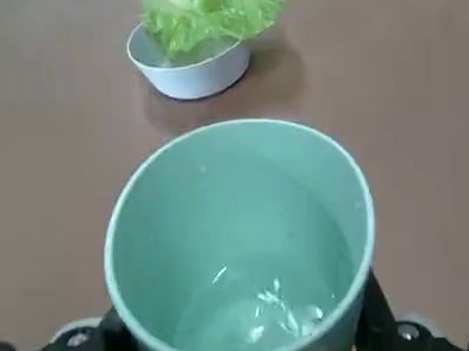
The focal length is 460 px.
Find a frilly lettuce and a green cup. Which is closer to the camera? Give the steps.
Frilly lettuce: pixel (202, 6), depth: about 43.8 cm
Green cup: pixel (239, 252), depth: about 17.5 cm
Compare the depths: 17.5 < 43.8
Closer: green cup
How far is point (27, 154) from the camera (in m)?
0.412
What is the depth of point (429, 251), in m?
0.285
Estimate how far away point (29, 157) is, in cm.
40.9
